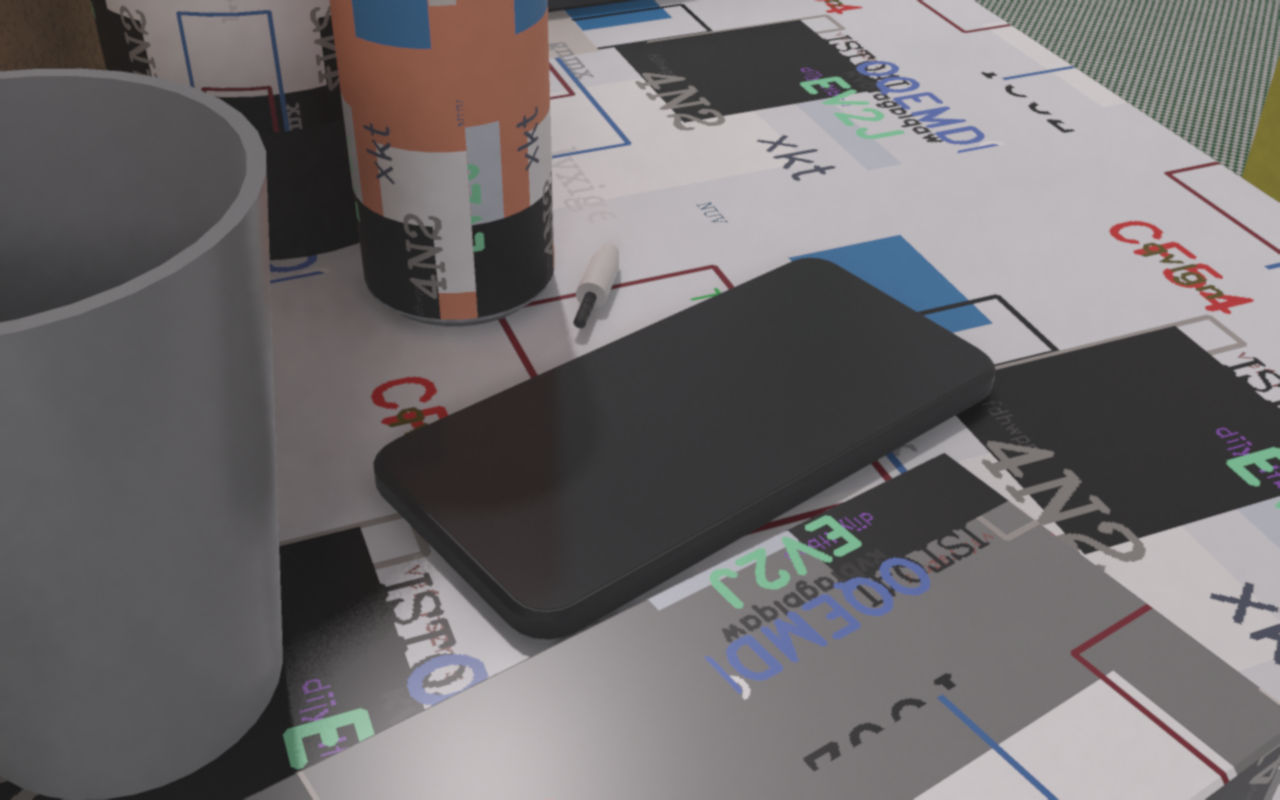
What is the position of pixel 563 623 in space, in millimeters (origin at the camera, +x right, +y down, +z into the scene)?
(-16, 45, 285)

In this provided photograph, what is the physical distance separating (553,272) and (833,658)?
22.1 cm

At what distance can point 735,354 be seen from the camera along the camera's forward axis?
1.166ft

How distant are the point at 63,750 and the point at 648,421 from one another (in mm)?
147

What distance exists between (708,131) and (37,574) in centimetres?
30.6

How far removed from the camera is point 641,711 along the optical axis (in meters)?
0.180

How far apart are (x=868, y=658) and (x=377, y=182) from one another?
8.31 inches

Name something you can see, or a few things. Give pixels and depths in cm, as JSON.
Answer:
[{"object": "phone", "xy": [674, 441], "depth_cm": 32.8}]

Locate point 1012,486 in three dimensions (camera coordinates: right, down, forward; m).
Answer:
(0.087, 0.020, 0.329)

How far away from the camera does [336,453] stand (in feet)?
1.100

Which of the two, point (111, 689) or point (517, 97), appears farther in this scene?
point (517, 97)

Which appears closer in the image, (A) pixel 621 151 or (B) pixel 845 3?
(A) pixel 621 151

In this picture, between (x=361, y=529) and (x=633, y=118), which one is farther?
(x=633, y=118)

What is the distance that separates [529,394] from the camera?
0.341 m

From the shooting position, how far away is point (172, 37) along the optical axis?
363 mm

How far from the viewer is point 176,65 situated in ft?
1.208

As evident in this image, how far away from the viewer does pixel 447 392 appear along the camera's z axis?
35.5 centimetres

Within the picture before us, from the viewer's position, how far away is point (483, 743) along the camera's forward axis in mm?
176
